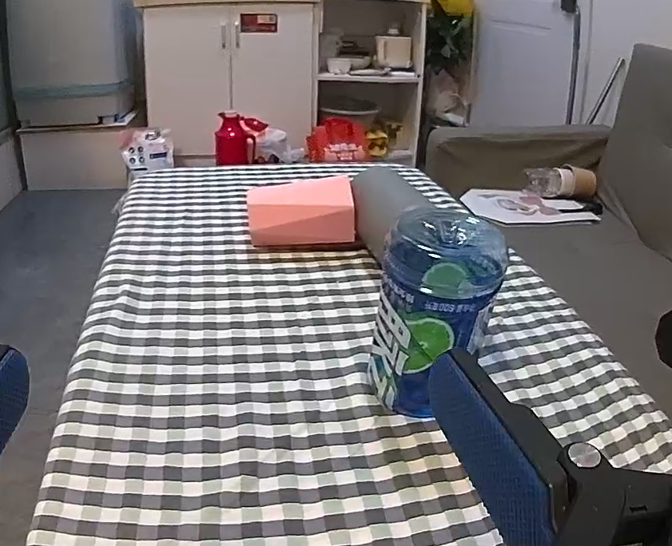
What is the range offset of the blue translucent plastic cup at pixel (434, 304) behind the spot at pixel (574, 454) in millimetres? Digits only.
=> 175
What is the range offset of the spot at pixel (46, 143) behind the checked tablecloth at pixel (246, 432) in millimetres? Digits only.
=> 1467
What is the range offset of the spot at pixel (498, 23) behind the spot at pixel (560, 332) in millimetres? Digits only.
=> 1537
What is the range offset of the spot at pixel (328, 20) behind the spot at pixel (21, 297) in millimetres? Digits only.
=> 817
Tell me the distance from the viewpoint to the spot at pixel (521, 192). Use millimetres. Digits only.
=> 1210
